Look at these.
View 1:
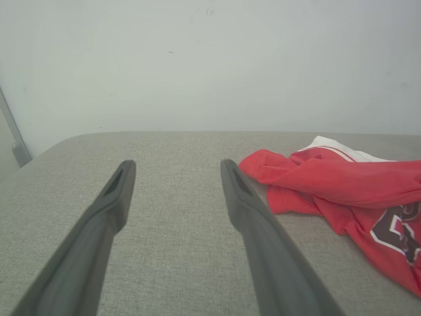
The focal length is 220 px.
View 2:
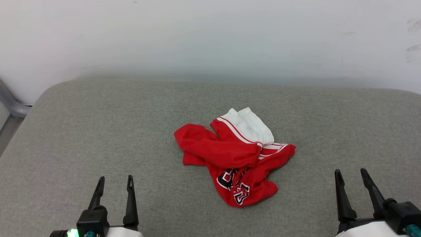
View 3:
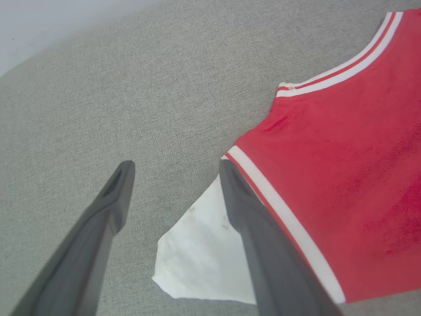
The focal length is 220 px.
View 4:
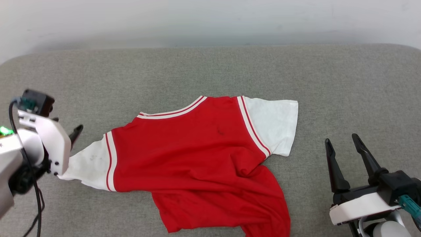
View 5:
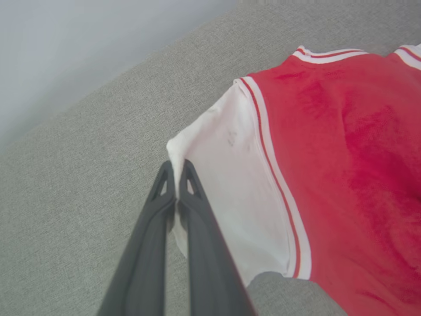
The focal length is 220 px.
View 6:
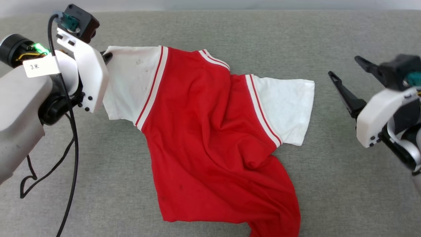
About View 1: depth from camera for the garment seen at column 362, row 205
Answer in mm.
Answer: 226
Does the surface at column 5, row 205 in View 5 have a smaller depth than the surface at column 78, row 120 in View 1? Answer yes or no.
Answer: Yes.
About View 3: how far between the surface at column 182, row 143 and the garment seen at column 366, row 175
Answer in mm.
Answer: 157
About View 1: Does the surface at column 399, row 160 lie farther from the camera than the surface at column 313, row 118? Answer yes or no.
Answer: No.
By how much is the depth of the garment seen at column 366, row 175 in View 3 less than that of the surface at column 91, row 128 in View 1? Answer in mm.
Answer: 536
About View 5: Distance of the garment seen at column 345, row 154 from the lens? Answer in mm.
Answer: 189
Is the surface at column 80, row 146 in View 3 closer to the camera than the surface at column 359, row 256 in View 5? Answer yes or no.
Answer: No.
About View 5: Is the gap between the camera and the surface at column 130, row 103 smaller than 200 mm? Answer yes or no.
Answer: No.
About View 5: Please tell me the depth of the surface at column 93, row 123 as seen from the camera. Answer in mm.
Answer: 259
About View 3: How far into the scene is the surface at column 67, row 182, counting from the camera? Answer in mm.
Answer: 212
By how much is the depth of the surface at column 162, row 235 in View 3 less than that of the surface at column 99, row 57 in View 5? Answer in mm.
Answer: 210
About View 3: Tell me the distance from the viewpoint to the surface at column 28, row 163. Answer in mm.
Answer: 225
